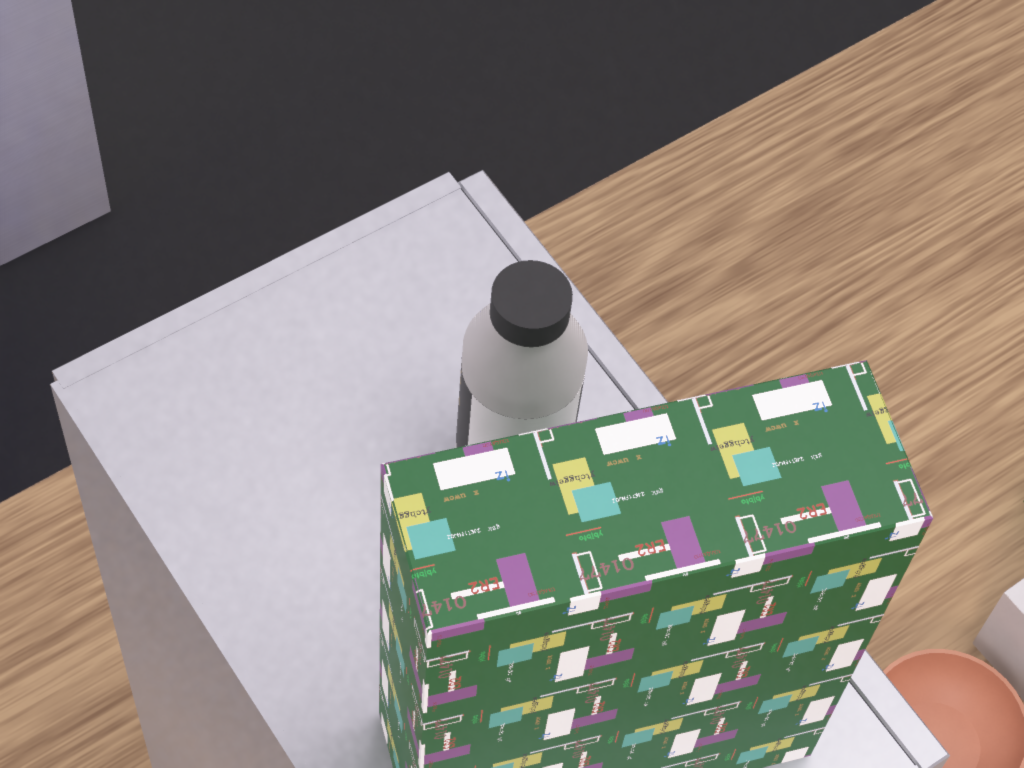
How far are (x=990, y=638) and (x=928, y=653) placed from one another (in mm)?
52

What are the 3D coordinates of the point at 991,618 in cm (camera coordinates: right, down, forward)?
(32.9, 16.1, 141.0)

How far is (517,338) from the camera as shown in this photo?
0.75 meters

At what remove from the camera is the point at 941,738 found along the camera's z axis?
1409mm

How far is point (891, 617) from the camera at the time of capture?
1.46 m

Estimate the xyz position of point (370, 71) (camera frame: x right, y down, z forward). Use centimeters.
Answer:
(-18.2, -40.2, 264.3)

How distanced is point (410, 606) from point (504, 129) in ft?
6.64

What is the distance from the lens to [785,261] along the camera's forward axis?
161.0cm

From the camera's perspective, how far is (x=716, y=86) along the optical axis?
266.4 cm

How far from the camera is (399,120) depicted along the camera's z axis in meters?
2.60

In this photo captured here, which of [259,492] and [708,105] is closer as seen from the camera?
[259,492]

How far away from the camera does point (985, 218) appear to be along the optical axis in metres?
1.64

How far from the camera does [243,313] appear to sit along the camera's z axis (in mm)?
888

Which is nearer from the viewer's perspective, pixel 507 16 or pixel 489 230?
pixel 489 230

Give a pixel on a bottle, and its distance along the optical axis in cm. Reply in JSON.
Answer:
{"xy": [521, 357], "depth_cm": 76.2}

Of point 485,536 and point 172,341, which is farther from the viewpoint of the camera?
point 172,341

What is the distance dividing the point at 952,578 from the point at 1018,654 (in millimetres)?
91

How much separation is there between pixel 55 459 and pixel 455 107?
2.264 feet
